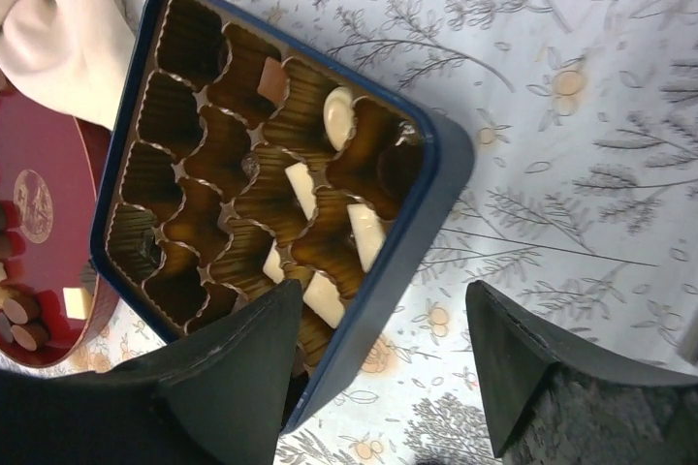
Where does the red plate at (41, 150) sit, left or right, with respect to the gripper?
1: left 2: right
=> 1
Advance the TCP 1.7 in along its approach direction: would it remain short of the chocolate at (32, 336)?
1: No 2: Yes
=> 2
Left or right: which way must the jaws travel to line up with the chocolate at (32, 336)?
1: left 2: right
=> 1
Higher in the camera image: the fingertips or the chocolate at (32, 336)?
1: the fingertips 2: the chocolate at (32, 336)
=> 1
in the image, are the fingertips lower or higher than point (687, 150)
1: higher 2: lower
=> 2
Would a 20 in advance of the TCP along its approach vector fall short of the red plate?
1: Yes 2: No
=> 2
